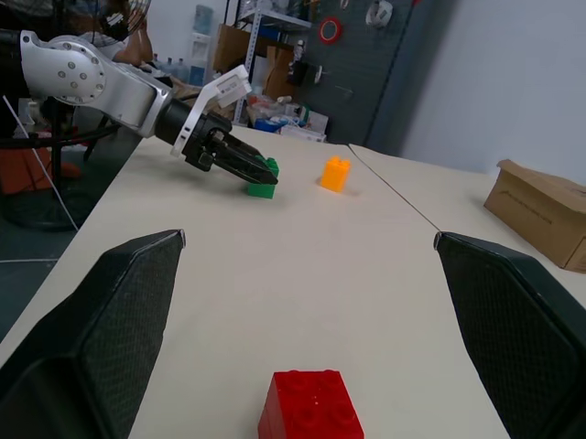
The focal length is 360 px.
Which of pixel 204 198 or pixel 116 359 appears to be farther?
pixel 204 198

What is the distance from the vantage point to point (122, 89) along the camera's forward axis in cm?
35.1

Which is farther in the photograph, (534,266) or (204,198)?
(204,198)

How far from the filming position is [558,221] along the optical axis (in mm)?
474

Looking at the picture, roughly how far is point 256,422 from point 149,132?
30.5 cm

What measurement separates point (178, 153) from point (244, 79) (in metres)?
0.105

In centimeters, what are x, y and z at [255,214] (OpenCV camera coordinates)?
(-3.6, -0.3, 38.2)

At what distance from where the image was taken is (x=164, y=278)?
0.281ft

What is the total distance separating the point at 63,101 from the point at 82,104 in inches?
0.68

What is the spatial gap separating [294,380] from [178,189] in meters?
0.286

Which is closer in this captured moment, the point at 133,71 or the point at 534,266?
the point at 534,266

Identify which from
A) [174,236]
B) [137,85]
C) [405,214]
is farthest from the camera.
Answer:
[405,214]

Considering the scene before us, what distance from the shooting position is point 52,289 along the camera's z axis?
8.68 inches

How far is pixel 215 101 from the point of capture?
15.26 inches

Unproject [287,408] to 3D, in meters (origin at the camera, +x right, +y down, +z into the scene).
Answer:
(-0.001, 0.076, 0.142)

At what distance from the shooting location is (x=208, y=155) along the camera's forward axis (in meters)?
0.385

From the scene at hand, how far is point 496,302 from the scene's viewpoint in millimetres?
74

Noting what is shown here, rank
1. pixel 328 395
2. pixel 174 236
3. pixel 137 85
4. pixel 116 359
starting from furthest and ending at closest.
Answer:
pixel 137 85
pixel 328 395
pixel 174 236
pixel 116 359

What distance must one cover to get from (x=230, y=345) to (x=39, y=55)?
303 mm

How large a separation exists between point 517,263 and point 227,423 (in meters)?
0.152

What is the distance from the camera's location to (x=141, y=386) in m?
0.071

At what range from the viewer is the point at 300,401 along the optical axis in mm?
146

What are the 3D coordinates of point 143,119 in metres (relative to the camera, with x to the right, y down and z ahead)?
(-0.149, -0.100, 0.369)
